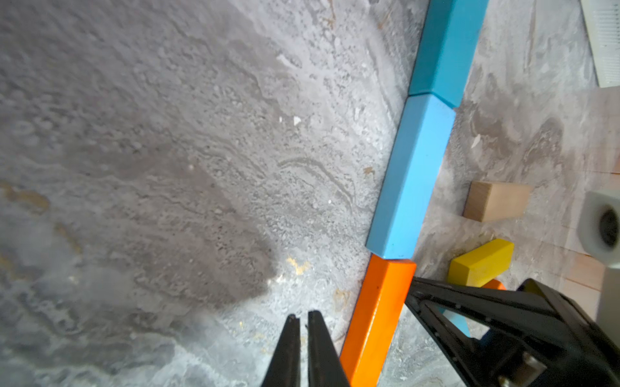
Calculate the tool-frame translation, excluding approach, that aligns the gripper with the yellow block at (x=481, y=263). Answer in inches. It's 6.2 inches to the right and 1.8 inches down.
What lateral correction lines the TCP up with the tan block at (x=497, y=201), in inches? It comes to 6.2 inches to the right.
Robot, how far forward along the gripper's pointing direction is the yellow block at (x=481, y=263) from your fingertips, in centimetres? Approximately 8.4 centimetres.
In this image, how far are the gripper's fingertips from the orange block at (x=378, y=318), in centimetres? Around 6.1 centimetres, I'd say.
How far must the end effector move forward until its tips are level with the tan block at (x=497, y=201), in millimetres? Roughly 95 millimetres.
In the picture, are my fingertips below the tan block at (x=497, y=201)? Yes.
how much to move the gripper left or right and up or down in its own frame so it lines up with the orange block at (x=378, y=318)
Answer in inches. In gripper coordinates, pointing the fingers straight at the orange block at (x=378, y=318) calls for a shift of 1.8 inches to the right and 1.3 inches down.
